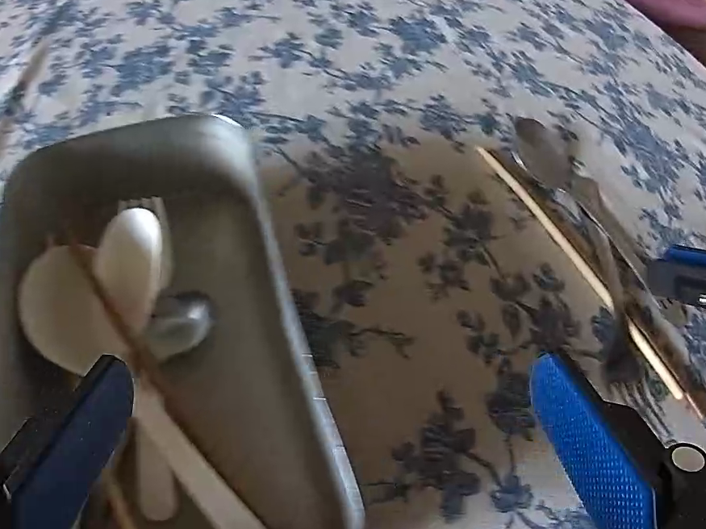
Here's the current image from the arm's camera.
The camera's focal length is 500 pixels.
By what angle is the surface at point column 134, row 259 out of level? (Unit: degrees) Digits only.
32
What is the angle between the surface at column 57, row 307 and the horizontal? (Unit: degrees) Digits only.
25
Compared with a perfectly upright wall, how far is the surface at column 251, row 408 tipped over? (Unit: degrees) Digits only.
89
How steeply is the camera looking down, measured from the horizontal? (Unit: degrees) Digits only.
55
